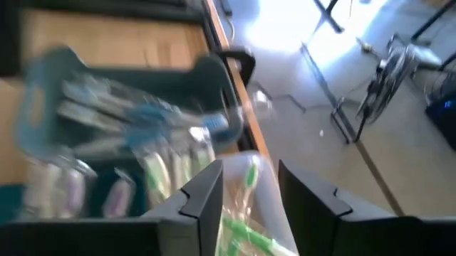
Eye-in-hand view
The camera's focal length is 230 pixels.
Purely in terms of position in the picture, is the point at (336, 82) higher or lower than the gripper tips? In the picture, the point at (336, 82) appears higher than the gripper tips.
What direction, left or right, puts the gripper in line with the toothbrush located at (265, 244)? I'm going with right.
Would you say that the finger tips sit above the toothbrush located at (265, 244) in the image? Yes.
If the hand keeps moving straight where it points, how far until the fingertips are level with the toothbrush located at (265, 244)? Around 6.2 cm to go.
